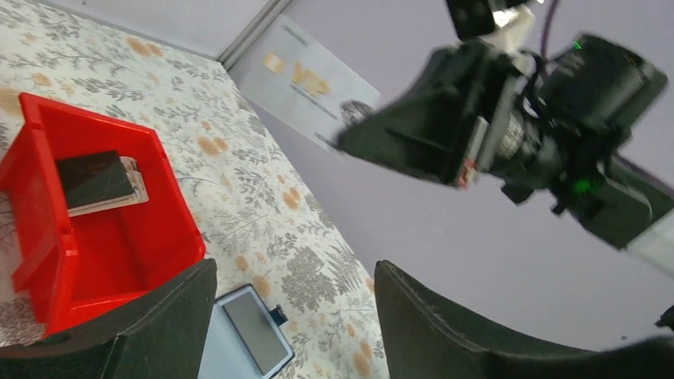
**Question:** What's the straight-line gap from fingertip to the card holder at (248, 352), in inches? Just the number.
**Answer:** 11.1

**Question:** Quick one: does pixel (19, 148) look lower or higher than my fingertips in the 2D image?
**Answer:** higher

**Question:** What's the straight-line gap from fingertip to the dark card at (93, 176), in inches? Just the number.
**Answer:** 10.3

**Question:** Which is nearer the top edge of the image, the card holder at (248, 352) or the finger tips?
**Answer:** the finger tips

